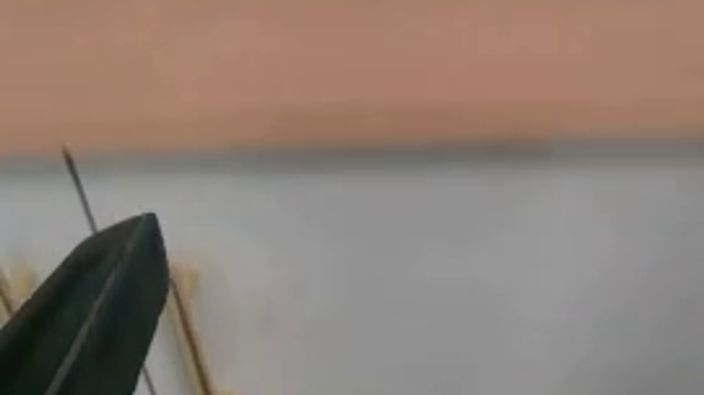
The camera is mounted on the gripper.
Question: Depth check: which is nearer the camera, the point at (x=689, y=229) or the point at (x=536, y=388)?
Answer: The point at (x=689, y=229)

Question: Could you work out the distance between the point at (x=536, y=388) and the point at (x=684, y=66)?
Answer: 18.2 centimetres

Question: Looking at this photo, what's the depth of the point at (x=50, y=9)?
Answer: 44.8 centimetres

Question: i need the depth for the point at (x=237, y=336)
Answer: 41.3 centimetres

Question: I want to know how far the point at (x=107, y=214) is from the camera.
Answer: 35.9 centimetres

